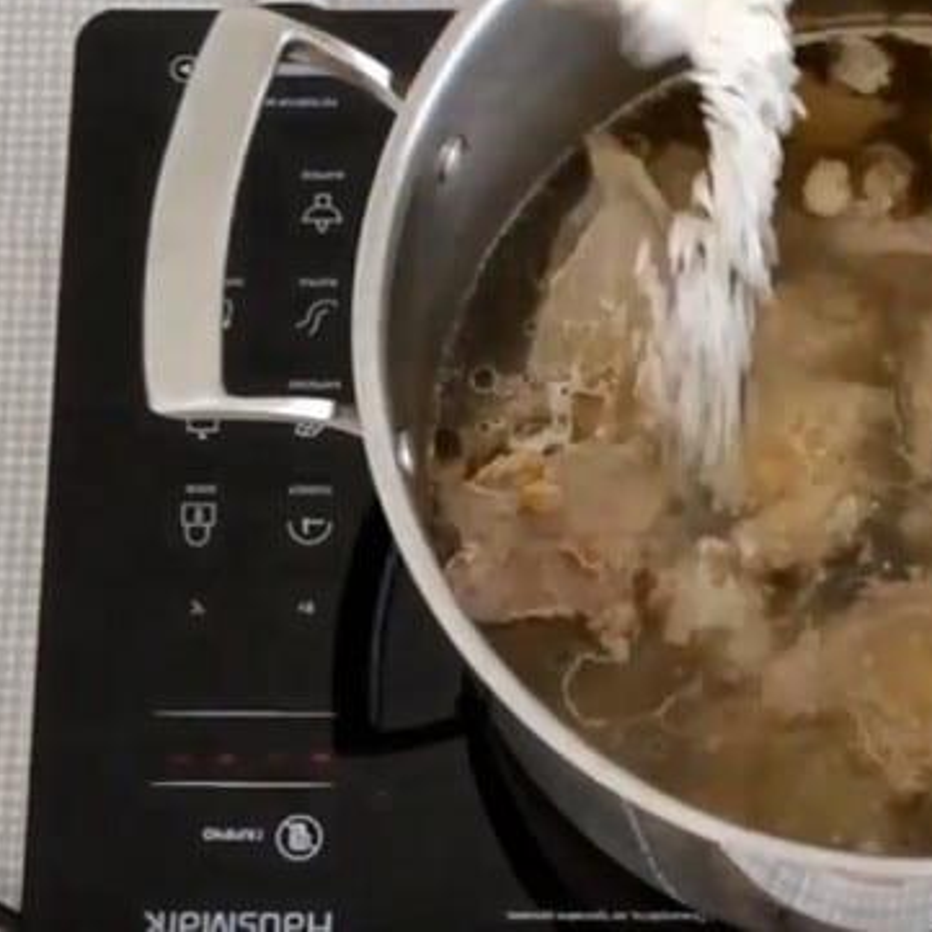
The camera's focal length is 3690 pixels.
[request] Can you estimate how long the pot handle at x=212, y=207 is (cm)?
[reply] 8.8 centimeters
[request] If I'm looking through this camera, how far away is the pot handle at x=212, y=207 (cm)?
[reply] 79.0 centimeters
